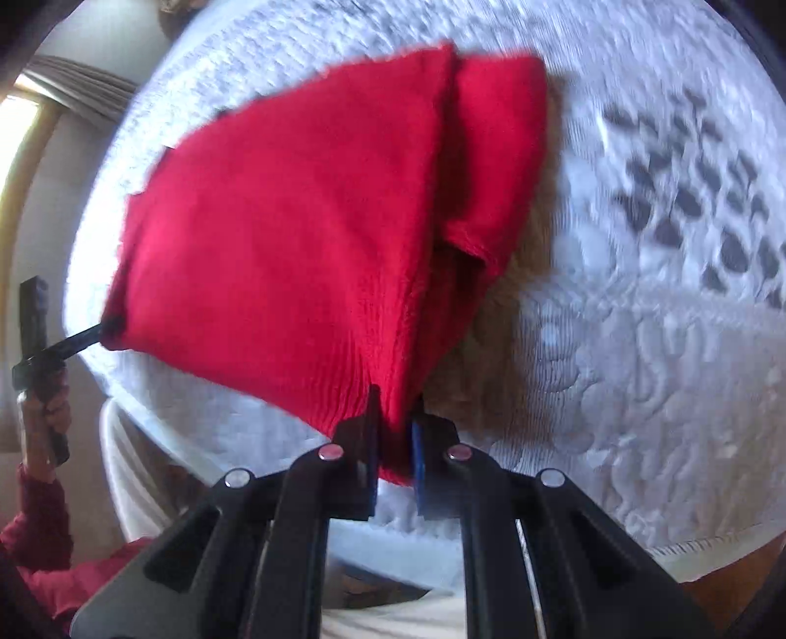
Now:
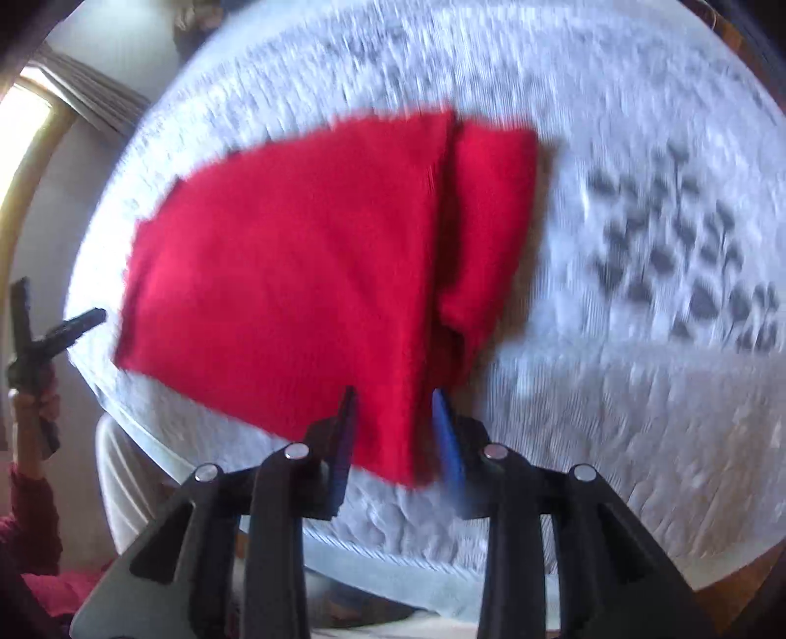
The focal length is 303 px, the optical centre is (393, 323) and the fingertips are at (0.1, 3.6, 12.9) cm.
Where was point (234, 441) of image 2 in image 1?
[230, 409]
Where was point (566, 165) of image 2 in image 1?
[578, 99]
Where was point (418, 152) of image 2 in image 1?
[415, 87]
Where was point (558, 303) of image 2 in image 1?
[583, 239]
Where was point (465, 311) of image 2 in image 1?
[472, 235]
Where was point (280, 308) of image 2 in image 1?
[270, 259]
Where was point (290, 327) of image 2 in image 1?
[280, 277]
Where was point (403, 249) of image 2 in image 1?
[402, 181]
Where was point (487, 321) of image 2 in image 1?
[500, 249]
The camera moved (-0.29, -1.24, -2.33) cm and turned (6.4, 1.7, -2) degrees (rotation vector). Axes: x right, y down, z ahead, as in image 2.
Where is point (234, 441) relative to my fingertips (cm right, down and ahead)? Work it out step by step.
In image 1: (230, 409)
Lens distortion: too large to triangulate
Depth by eye ≈ 21.4 cm
Right of the camera ≈ -13.4 cm
Down from the camera ≈ 9.9 cm
From the fingertips = (right, down, depth) - fingertips = (-13.4, 9.9, 21.4) - (0.1, 3.6, 12.9) = (-13.5, 6.3, 8.5) cm
Would the fingertips close on that exact spot? no
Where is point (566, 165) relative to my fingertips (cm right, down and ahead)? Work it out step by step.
In image 1: (578, 99)
Lens distortion: too large to triangulate
Depth by eye ≈ 16.2 cm
Right of the camera ≈ 11.8 cm
Down from the camera ≈ -10.8 cm
From the fingertips = (right, down, depth) - fingertips = (11.8, -10.8, 16.2) - (0.1, 3.6, 12.9) = (11.7, -14.4, 3.3) cm
Would the fingertips close on that exact spot? no
